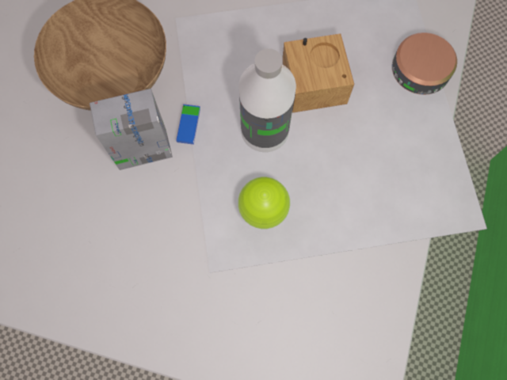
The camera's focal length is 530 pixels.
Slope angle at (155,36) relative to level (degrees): 62°
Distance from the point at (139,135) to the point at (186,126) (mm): 102 mm
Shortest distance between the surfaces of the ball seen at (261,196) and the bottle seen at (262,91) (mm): 50 mm
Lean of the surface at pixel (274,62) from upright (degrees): 90°
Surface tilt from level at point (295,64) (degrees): 0°
